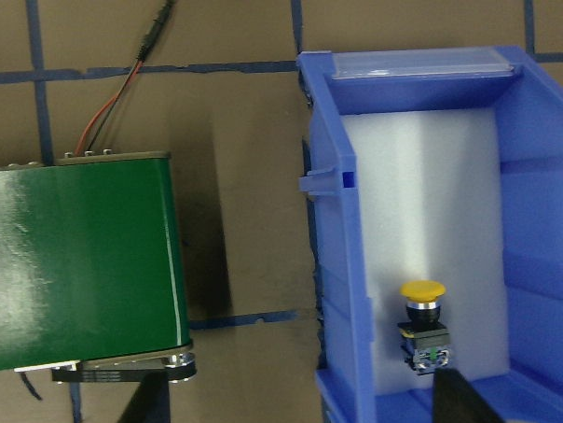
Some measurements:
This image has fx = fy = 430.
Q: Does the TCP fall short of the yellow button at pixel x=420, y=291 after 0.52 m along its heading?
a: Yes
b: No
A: b: No
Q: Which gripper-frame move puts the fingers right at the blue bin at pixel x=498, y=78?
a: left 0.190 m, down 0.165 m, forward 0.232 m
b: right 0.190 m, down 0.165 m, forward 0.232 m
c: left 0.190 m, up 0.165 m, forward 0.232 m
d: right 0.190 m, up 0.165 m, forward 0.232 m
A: d: right 0.190 m, up 0.165 m, forward 0.232 m
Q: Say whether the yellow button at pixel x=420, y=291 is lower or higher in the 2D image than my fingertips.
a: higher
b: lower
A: a: higher
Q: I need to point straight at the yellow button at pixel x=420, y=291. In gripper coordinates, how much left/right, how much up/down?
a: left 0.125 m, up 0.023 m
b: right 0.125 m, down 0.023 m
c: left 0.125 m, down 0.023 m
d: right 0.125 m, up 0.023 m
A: b: right 0.125 m, down 0.023 m
